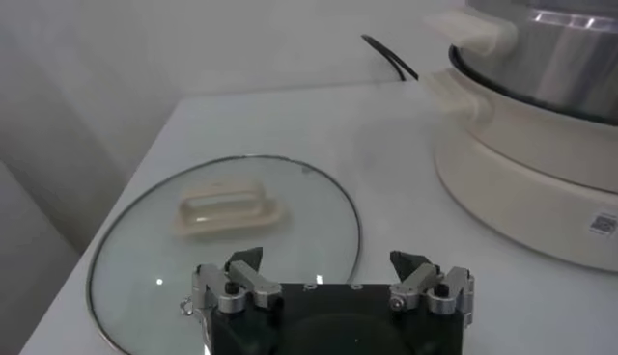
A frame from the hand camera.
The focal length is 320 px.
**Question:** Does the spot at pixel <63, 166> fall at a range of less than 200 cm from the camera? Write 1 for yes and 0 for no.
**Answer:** 1

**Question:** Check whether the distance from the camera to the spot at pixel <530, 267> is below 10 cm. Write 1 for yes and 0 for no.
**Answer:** 0

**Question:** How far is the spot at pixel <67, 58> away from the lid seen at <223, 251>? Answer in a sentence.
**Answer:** The distance from the spot at pixel <67, 58> to the lid seen at <223, 251> is 52.4 cm.

